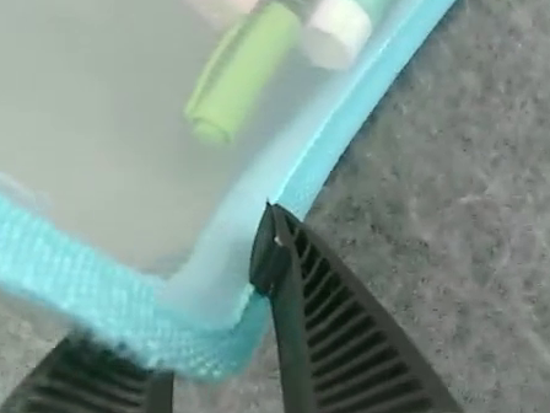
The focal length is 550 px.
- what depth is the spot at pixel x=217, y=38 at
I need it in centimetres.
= 15.9
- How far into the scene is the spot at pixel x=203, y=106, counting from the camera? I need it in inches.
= 6.1
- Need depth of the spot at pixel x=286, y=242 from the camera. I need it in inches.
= 4.4
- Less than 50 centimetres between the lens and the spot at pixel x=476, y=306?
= Yep.
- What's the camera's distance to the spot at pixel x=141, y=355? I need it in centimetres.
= 9.4
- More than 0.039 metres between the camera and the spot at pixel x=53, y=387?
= Yep.
